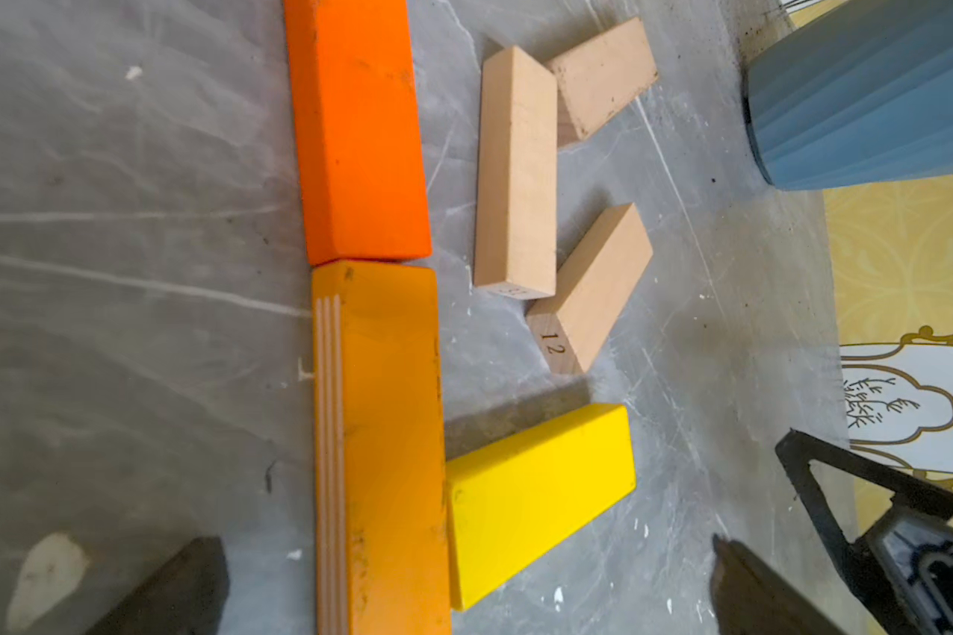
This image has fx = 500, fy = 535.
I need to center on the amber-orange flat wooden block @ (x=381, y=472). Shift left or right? left
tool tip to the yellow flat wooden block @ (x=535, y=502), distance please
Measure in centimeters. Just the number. 5.5
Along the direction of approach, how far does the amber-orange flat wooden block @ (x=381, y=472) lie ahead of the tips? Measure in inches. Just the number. 0.8
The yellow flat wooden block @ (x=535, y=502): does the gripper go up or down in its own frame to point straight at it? down
